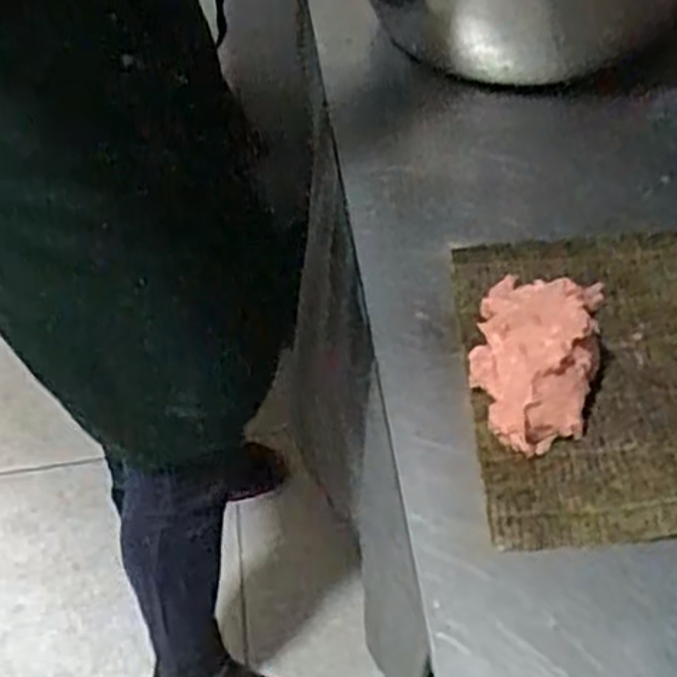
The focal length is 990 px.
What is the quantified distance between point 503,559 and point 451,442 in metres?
0.068

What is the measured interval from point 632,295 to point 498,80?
182mm

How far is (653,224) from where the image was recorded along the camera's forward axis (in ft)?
1.943

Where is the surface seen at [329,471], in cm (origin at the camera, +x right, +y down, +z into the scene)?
(-1.1, 17.1, 128.9)

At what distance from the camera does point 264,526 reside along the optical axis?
52.90 inches

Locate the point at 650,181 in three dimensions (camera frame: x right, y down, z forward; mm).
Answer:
(197, -99, 617)

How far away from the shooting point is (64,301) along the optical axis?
86.6cm

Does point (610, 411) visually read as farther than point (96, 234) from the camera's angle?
No

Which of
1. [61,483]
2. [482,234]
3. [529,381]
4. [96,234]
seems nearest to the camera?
[529,381]

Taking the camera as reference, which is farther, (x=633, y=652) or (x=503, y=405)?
(x=503, y=405)

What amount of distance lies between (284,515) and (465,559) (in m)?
0.881

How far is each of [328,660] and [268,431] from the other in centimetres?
29.2

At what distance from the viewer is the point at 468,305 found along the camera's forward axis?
551mm

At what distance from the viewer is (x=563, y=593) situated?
450 mm

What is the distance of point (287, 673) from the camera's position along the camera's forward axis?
1.257 metres

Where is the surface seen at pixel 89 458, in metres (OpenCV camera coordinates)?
(-0.358, 0.171, 1.429)

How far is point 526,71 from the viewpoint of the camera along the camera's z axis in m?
0.635

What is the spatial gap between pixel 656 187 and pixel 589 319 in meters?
0.164

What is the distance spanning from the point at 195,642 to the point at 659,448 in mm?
803

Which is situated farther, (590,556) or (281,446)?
(281,446)

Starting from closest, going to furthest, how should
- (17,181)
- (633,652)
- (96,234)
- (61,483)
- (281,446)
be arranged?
(633,652) < (17,181) < (96,234) < (281,446) < (61,483)

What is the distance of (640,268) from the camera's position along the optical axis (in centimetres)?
56.7

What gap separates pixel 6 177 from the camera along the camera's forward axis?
690mm
